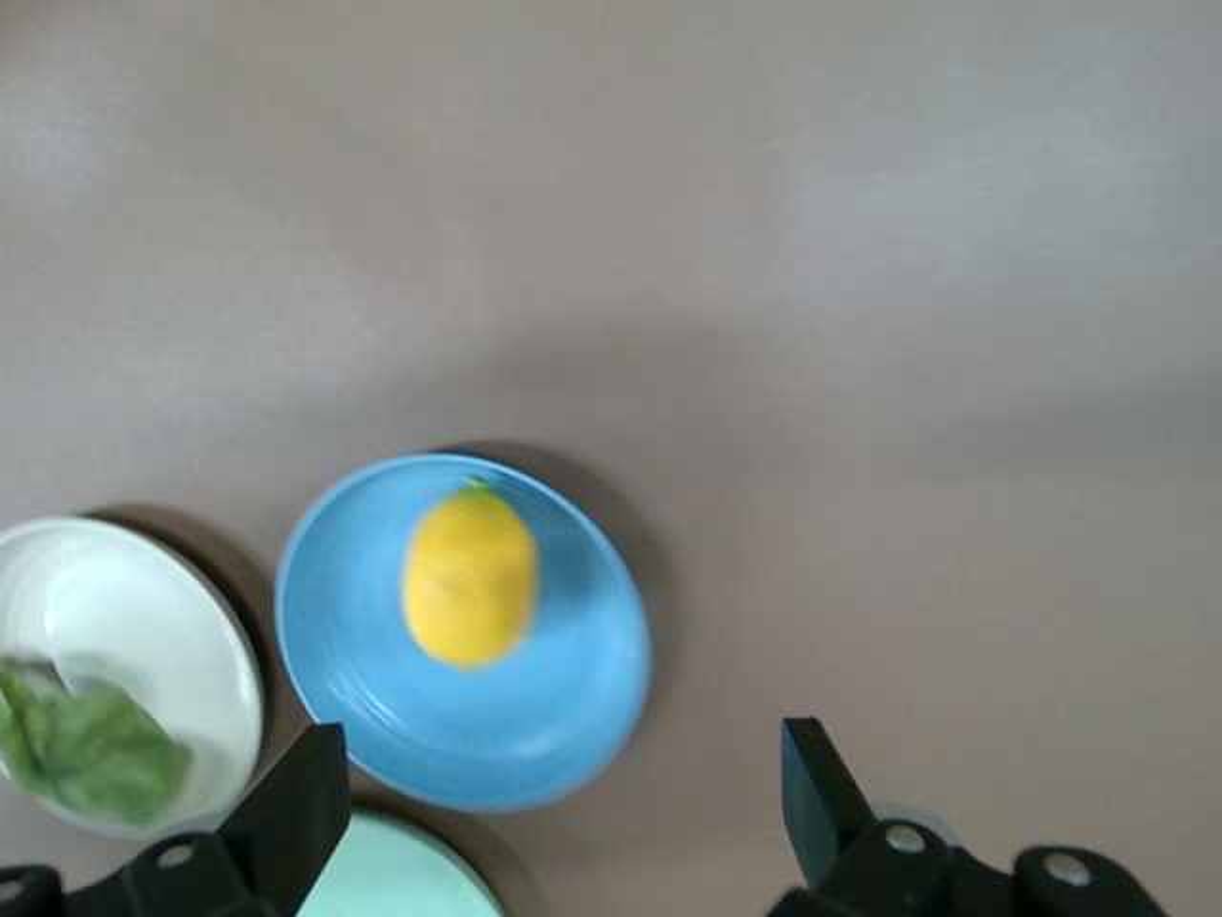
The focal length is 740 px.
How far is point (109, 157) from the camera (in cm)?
39.1
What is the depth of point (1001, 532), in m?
0.355
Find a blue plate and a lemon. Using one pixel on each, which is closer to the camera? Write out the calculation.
Blue plate: pixel (510, 734), depth ≈ 41.1 cm
Lemon: pixel (472, 554), depth ≈ 33.1 cm
Compare the depths: 33.1 < 41.1
Answer: lemon
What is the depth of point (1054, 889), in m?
0.092
